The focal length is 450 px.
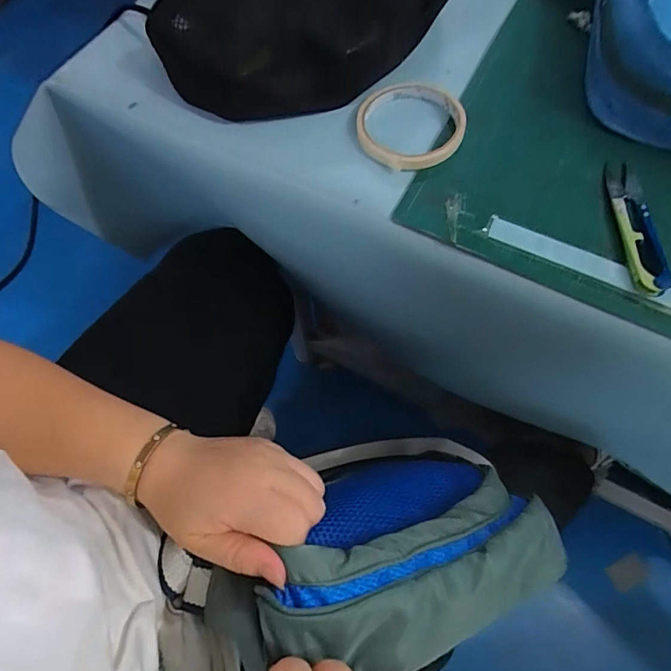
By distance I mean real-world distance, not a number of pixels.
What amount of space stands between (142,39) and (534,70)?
35.6cm

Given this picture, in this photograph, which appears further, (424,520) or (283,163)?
(283,163)

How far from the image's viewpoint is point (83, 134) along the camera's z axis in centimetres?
42.5

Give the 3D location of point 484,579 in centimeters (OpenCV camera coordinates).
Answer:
(8.6, 14.0, 25.5)

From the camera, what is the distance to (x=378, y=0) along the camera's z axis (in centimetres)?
32.5

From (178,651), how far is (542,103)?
498mm

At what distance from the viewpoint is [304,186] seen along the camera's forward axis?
1.130 feet

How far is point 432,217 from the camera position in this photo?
332 mm

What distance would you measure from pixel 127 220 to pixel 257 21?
30.6 cm

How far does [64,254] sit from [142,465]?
1.339ft

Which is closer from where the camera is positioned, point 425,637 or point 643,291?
point 425,637

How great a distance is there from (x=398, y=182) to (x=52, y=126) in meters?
0.34

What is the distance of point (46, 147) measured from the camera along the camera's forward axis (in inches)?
17.96

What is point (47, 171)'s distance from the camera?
0.49m

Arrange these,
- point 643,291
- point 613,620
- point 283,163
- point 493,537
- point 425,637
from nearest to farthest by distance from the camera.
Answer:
1. point 425,637
2. point 493,537
3. point 643,291
4. point 283,163
5. point 613,620

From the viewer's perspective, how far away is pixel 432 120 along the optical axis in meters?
0.38

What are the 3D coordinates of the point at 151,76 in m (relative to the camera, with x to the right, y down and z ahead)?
(-0.156, -0.221, 0.380)

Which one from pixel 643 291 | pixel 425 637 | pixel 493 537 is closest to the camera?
pixel 425 637

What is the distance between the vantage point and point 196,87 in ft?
1.20

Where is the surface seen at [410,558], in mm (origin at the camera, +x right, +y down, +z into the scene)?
(44, 131, 262)

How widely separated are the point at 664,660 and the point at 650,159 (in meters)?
1.00

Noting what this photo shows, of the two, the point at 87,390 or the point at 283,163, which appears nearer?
the point at 87,390

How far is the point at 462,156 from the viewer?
0.36 metres
